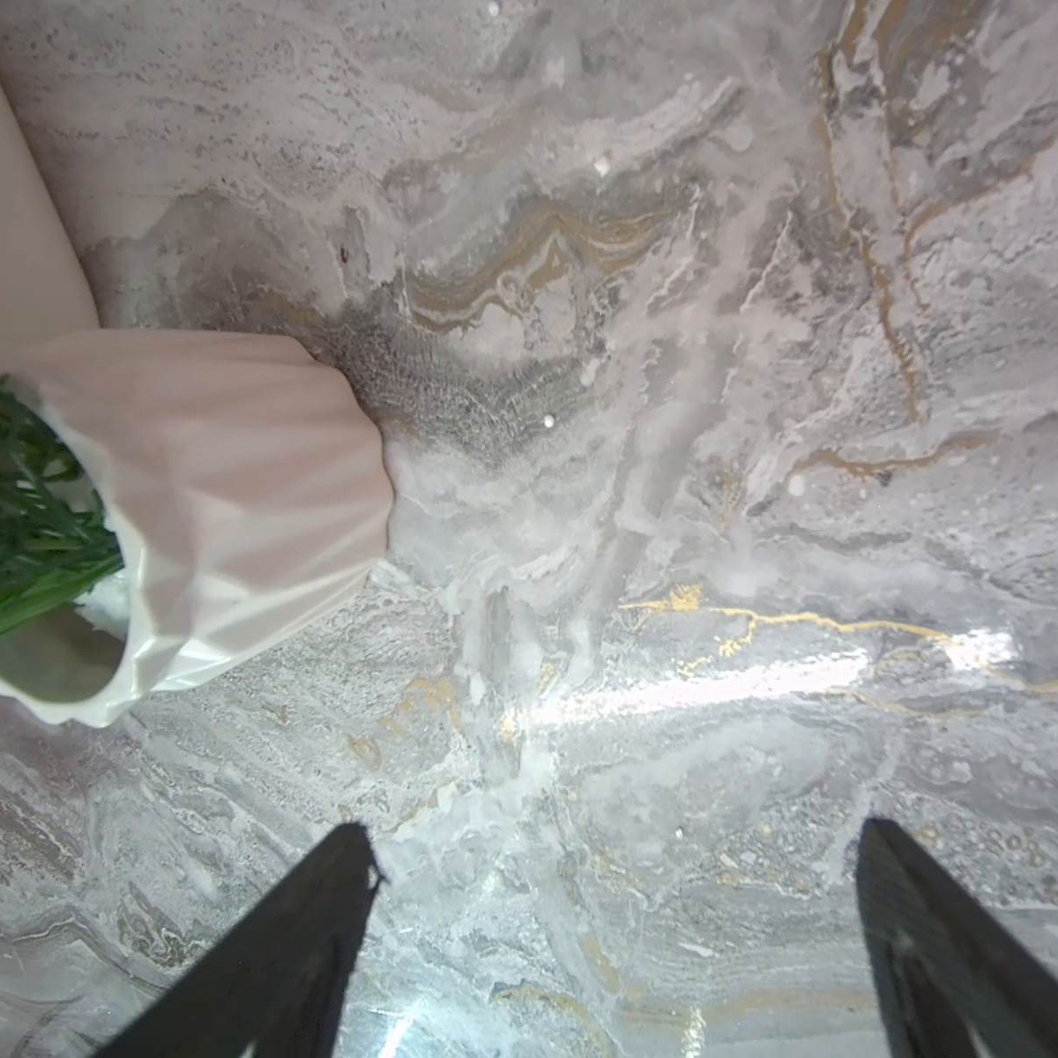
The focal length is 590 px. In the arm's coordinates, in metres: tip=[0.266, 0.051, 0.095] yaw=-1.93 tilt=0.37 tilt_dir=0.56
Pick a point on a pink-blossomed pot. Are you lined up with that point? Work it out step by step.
Pink-blossomed pot: pixel (226, 443)
Going straight down, the gripper lands at: (696, 631)
Offset right in the picture ≈ -0.107 m
Offset up in the picture ≈ 0.054 m
Picture right, in the arm's axes = (cos(yaw), sin(yaw)) = (cos(-1.93), sin(-1.93)) = (-0.352, -0.936)
Picture up, in the arm's axes = (-sin(yaw), cos(yaw)) = (0.936, -0.352)
Move = offset right × picture right + offset up × picture up = -0.107 × (-0.352, -0.936) + 0.054 × (0.936, -0.352) = (0.088, 0.081) m
Target = tip + move = (0.266, 0.051) + (0.088, 0.081) = (0.354, 0.132) m
Length of the move = √(0.088² + 0.081²) = 0.120 m
Lined up (within 0.02 m)? 0.120 ≥ 0.02, so no
